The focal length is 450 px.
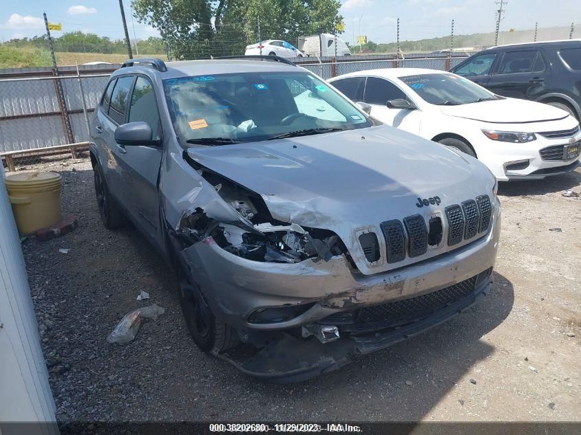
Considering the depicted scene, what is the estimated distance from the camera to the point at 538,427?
7.96ft

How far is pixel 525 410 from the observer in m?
2.54

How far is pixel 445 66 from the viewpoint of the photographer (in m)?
18.2

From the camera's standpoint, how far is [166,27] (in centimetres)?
2723

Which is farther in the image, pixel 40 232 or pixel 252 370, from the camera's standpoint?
pixel 40 232

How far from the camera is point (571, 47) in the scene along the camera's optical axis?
335 inches

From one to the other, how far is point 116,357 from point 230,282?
1294 mm

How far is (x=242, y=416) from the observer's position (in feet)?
8.43

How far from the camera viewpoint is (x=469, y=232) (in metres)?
2.78

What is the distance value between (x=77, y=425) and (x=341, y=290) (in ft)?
5.52

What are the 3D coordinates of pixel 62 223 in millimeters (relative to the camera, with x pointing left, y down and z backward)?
(2826, 77, -5619)

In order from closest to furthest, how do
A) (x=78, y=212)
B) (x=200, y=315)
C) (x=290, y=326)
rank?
(x=290, y=326) < (x=200, y=315) < (x=78, y=212)

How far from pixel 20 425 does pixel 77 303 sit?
6.87ft

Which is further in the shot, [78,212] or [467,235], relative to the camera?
[78,212]

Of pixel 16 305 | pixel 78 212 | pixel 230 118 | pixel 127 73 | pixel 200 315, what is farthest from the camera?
pixel 78 212

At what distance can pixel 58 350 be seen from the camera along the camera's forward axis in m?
3.25

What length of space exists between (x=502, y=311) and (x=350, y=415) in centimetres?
165

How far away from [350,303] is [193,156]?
1.45m

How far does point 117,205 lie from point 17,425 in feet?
10.5

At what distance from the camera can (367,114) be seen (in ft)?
14.0

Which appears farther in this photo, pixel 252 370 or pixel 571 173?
pixel 571 173

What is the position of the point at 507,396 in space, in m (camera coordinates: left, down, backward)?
(-1.27, 1.05, -2.64)

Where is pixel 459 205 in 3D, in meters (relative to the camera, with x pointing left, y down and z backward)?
(-1.02, -0.07, -2.73)
